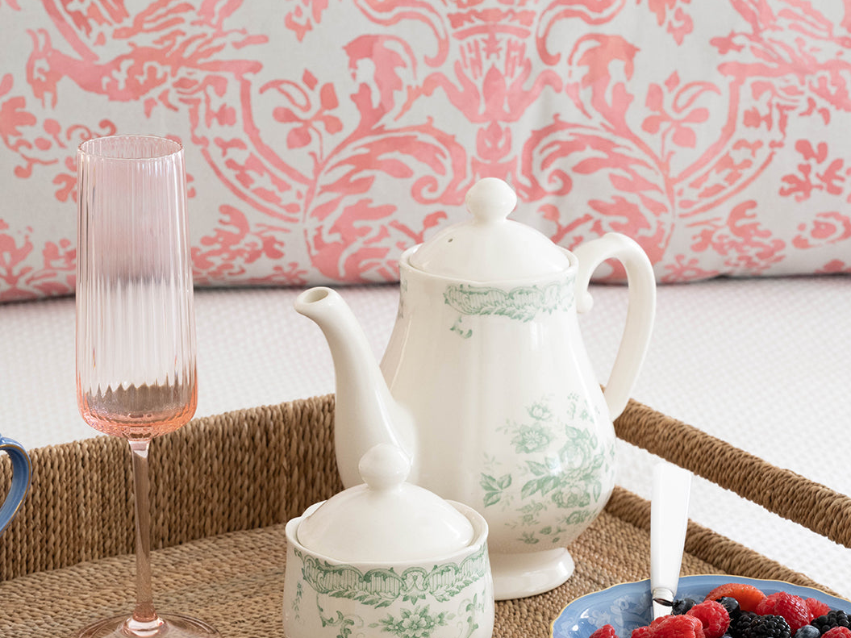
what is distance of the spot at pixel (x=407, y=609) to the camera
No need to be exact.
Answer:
38 in.
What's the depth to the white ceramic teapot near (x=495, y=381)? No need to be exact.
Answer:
42 in.
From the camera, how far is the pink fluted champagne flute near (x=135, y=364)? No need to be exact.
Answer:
41 in.
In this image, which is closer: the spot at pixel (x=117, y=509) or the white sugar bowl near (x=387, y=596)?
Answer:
The white sugar bowl near (x=387, y=596).
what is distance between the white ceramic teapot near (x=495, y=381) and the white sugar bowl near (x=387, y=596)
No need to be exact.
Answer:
6 in.
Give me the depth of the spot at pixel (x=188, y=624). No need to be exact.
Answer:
43 in.
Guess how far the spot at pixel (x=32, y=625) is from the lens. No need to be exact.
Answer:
43 in.
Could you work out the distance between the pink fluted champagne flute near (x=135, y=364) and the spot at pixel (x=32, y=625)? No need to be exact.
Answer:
6 in.
